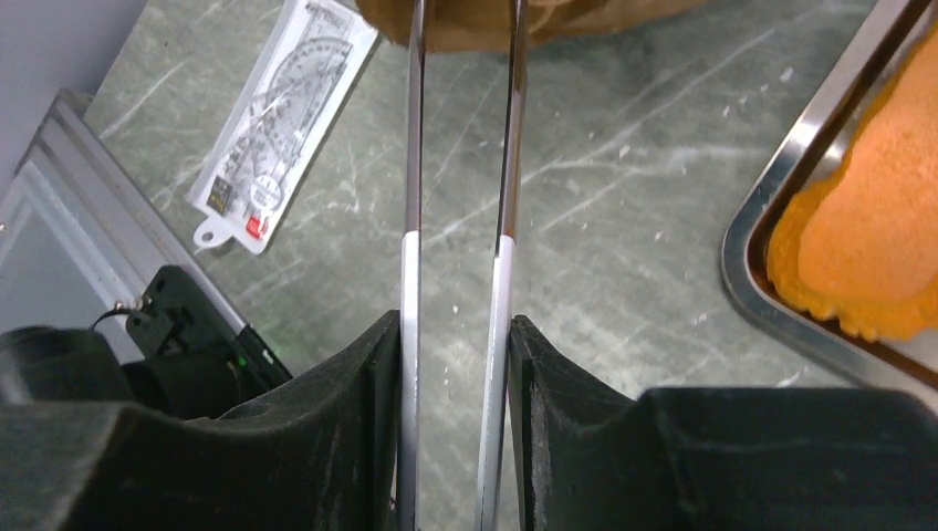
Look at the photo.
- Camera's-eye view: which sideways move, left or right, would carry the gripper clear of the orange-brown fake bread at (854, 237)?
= left
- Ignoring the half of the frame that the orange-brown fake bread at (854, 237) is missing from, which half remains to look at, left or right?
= right
